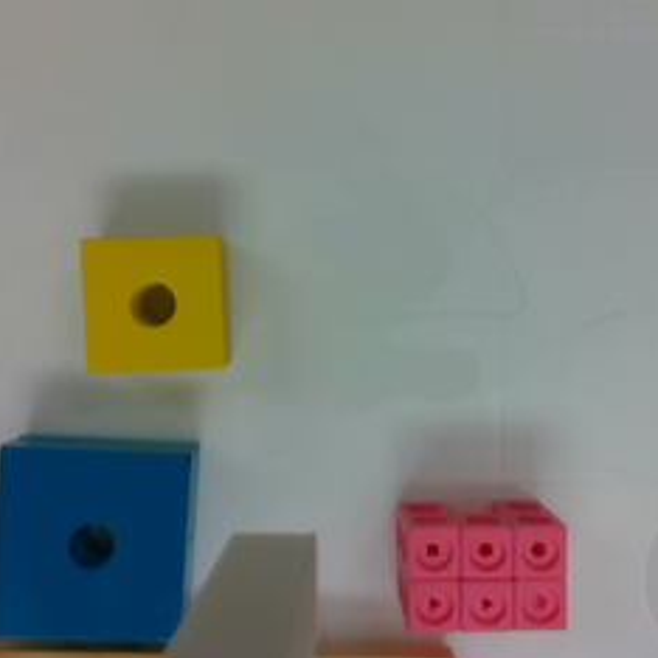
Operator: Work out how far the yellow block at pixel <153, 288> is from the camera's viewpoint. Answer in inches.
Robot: 13.0 in
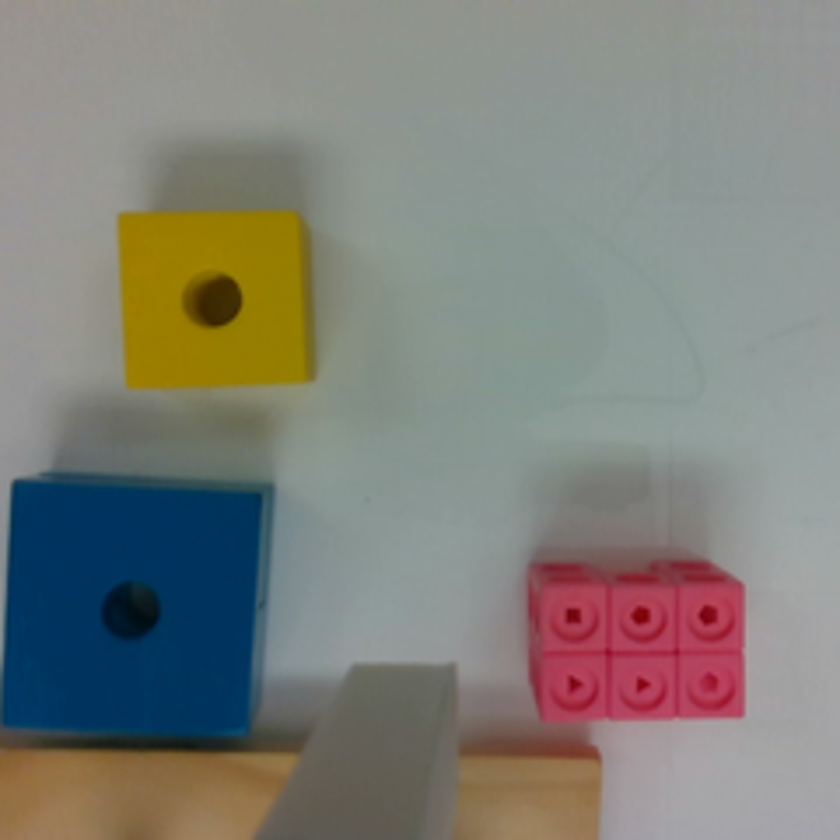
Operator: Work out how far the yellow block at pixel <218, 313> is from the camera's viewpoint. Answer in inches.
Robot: 12.7 in
